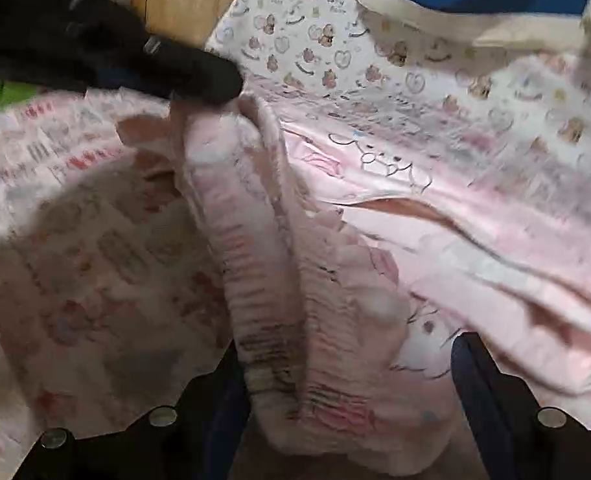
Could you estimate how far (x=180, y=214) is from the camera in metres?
0.212

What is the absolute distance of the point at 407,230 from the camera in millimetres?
169

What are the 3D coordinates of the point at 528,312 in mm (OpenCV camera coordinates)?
(96, 31, 144)

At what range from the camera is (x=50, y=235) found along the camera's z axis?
196mm

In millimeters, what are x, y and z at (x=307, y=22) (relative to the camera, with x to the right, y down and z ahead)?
(9, -352, 580)

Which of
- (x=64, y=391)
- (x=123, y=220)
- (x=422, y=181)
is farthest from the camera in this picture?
(x=422, y=181)

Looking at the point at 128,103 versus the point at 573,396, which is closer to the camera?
the point at 573,396

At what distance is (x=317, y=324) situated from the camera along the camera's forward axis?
10.4cm

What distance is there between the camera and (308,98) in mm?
432

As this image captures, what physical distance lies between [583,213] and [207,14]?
1.068 m

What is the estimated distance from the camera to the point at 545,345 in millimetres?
150

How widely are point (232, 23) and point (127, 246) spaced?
598mm

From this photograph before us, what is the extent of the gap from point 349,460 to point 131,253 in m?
0.140

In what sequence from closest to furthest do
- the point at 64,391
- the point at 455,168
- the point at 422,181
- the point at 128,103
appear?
the point at 64,391
the point at 422,181
the point at 455,168
the point at 128,103

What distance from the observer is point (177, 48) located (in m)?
0.120

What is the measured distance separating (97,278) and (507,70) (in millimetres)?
486

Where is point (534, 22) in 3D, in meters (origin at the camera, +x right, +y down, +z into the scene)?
(0.268, -0.257, 0.352)

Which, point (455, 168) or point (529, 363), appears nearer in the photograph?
point (529, 363)

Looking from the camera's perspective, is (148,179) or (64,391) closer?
(64,391)

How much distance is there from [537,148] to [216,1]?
3.018 feet

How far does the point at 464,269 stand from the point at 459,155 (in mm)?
221

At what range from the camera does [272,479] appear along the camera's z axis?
0.114 metres

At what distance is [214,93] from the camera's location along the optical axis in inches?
5.35
